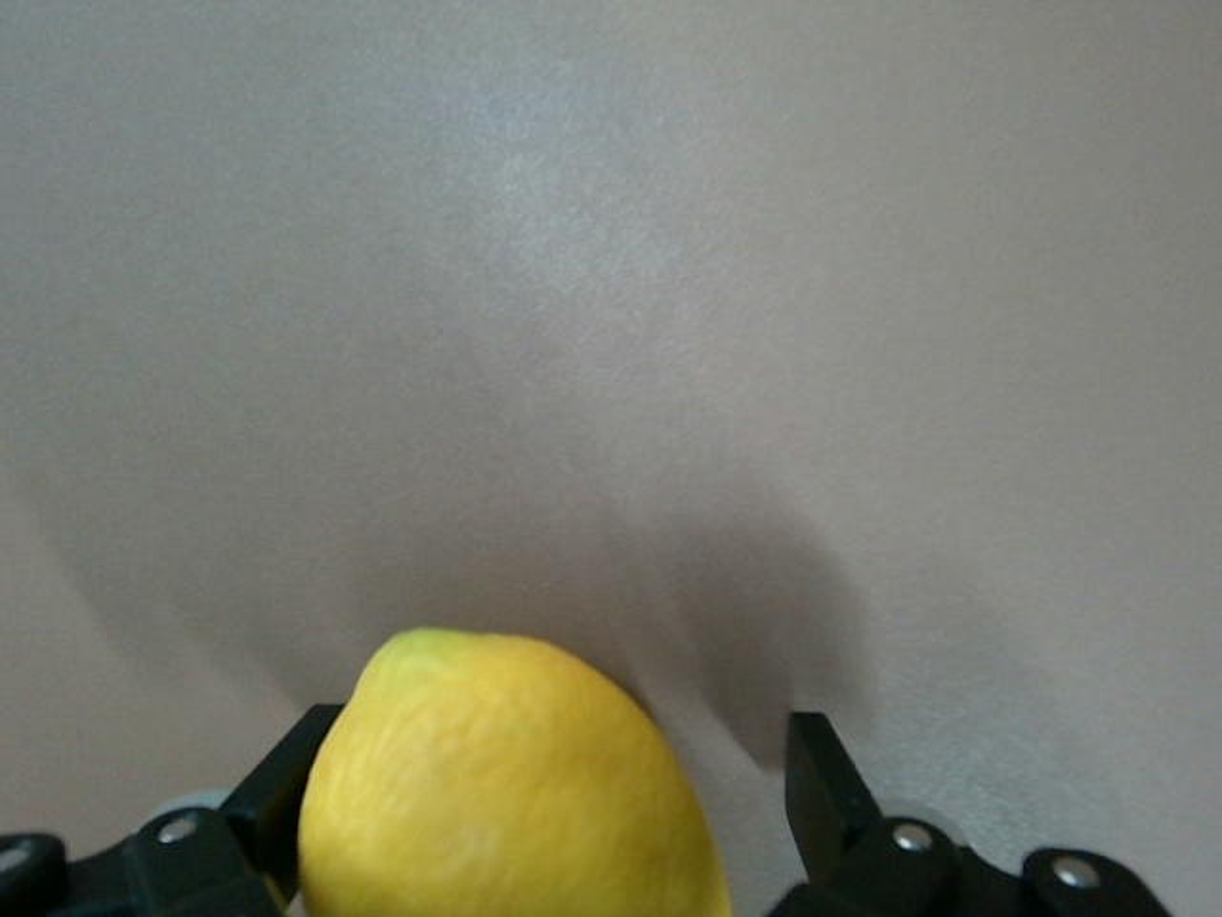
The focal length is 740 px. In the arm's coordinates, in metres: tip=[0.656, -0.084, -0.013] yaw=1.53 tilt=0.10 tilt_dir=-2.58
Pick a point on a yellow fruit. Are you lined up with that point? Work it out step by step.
Yellow fruit: pixel (506, 784)
Spot straight below the gripper: (570, 746)
Gap right in the image ~ -0.004 m
Gap up in the image ~ 0.014 m, after correcting for the viewing angle (in raw pixels, the point is below the landing spot)
Image right, in the arm's axes = (cos(yaw), sin(yaw)) = (cos(1.53), sin(1.53)) = (0.041, 0.999)
Image up, in the arm's axes = (-sin(yaw), cos(yaw)) = (-0.999, 0.041)
Move = gap right * image right + gap up * image up = -0.004 * (0.041, 0.999) + 0.014 * (-0.999, 0.041) = (-0.014, -0.003) m
Target = tip + move = (0.656, -0.084) + (-0.014, -0.003) = (0.642, -0.087) m
Length of the move = sqrt((-0.014)**2 + (-0.003)**2) = 0.014 m
Lined up (within 0.02 m)? 0.014 < 0.02, so yes
